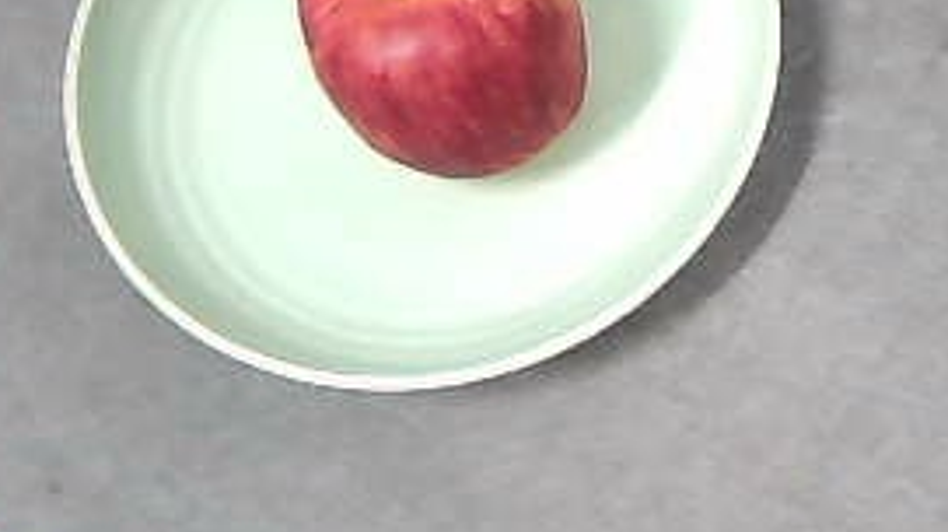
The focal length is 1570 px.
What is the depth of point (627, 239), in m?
0.43
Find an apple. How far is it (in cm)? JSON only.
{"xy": [442, 22], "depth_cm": 37.9}
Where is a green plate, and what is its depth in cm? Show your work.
Pixel: (260, 222)
Opposite edges: (68, 66), (778, 66)
Span in pixels = 778 - 68 = 710 px
Actual span ≈ 19.7 cm
Depth = focal length × actual span / span in pixels = 1570 × 19.7 / 710 = 43.6 cm
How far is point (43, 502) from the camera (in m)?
0.43
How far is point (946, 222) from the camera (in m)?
0.43
